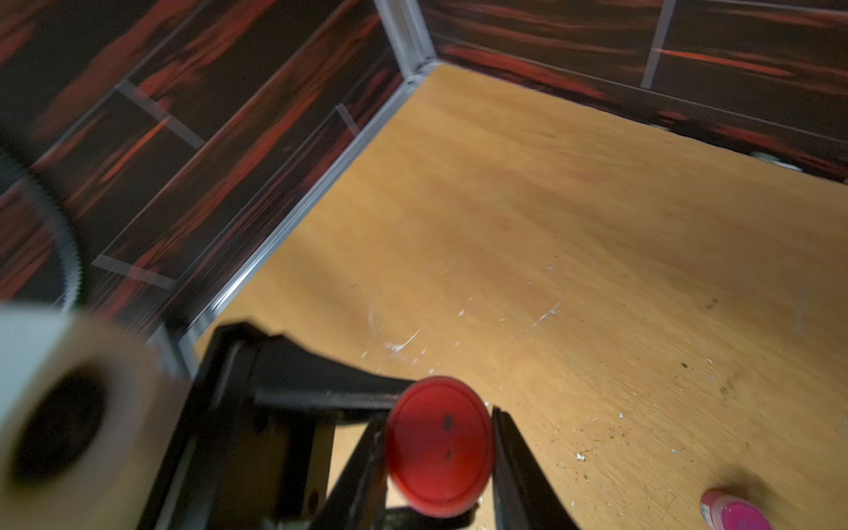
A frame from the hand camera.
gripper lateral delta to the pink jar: 23.2 cm to the right
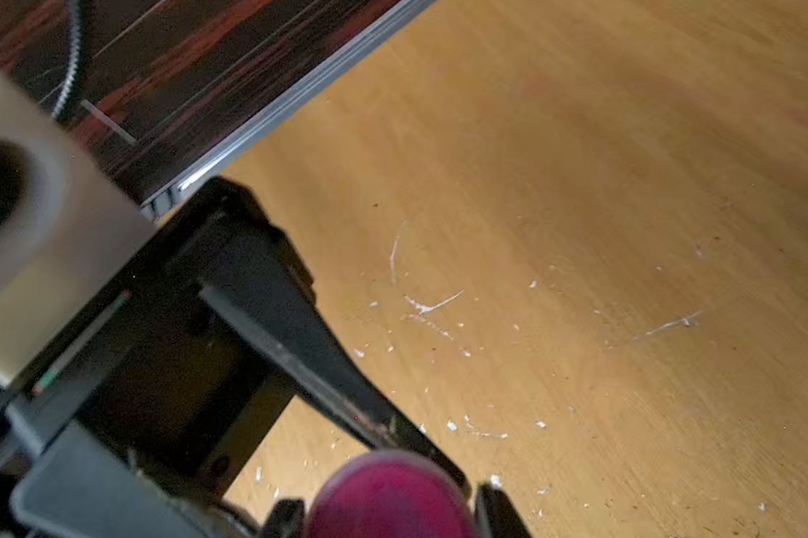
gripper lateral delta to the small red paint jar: 0.2 cm to the right
